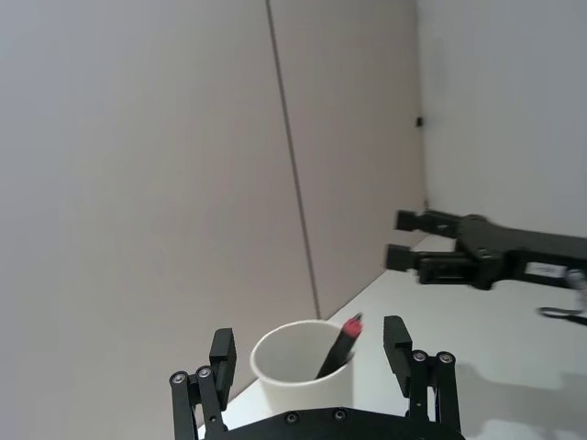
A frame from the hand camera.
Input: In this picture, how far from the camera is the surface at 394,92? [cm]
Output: 65.1 centimetres
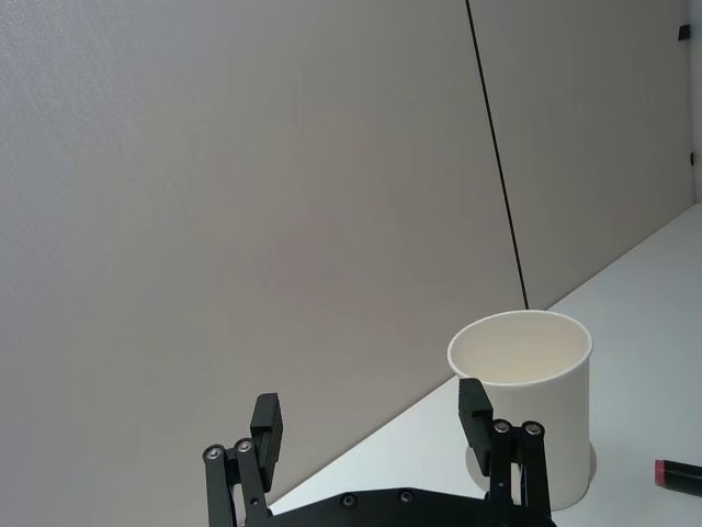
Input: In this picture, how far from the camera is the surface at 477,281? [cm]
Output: 45.4 centimetres
